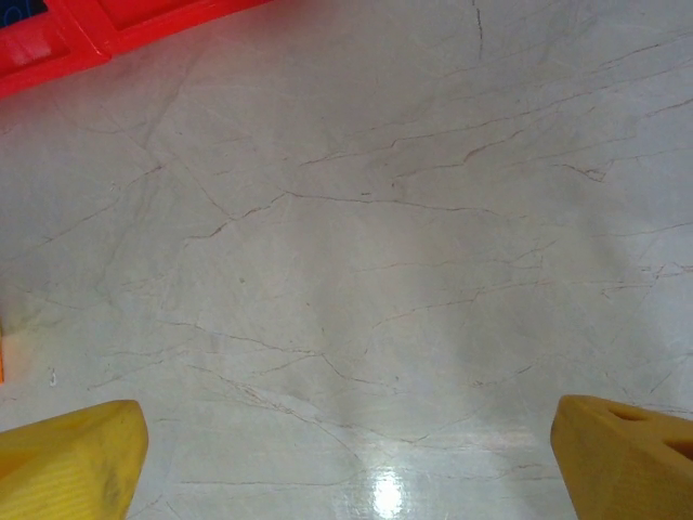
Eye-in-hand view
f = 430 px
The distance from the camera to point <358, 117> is 21.1 centimeters.
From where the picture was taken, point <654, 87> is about 17.4 centimeters away.
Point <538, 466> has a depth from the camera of 19.2 centimeters.
